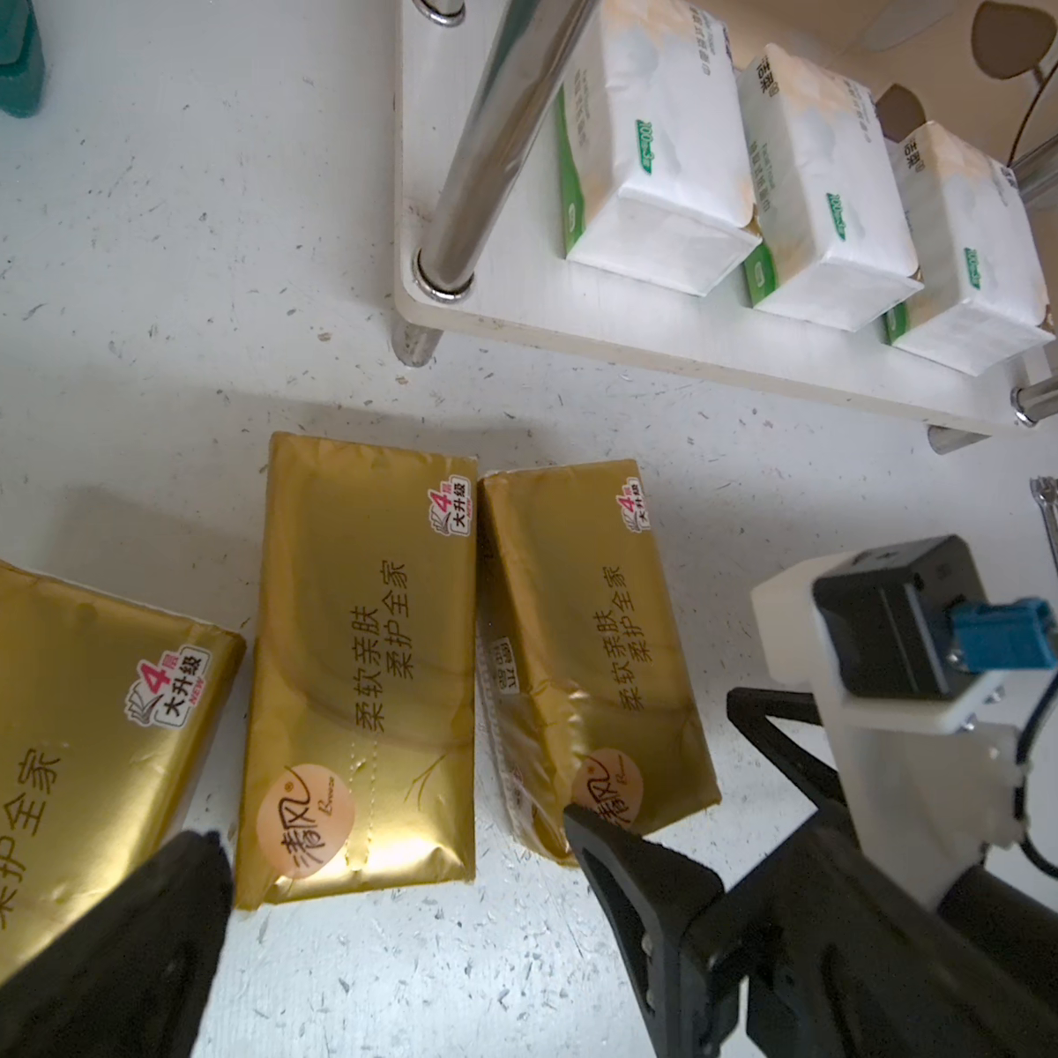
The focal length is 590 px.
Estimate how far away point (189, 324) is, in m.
0.290
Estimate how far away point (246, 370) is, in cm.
29.6
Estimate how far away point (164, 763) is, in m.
0.185
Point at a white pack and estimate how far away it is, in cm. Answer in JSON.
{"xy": [655, 182], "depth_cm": 26.5}
